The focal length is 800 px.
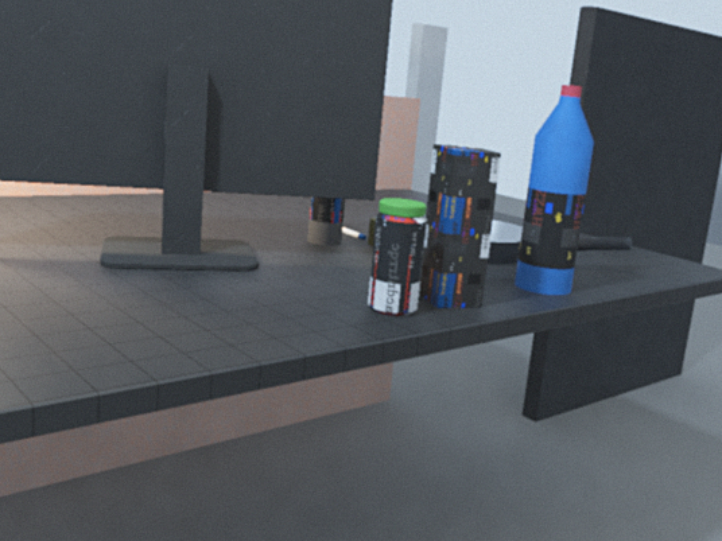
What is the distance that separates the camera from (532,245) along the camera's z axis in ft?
3.907

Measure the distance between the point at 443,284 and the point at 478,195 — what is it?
0.418ft

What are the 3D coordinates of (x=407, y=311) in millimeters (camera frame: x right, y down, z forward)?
(60, 52, 1018)

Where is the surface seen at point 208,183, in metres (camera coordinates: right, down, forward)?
(-0.227, -0.130, 1.208)

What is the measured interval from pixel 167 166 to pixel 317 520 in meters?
0.886

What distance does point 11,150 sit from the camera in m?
1.129

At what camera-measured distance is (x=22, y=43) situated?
1.099 metres

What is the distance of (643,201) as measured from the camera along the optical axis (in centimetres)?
234.7

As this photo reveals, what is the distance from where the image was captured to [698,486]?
196.7 centimetres

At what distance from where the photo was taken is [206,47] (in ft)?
3.800

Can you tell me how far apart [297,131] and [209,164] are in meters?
0.140

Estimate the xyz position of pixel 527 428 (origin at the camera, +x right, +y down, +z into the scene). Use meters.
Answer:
(0.470, 0.447, 2.231)

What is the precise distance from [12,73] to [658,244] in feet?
6.424

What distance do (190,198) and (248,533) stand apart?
78.4cm

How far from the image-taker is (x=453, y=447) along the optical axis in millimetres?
2082

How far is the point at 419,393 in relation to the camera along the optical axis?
242.1 centimetres

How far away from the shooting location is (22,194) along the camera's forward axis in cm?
158.9
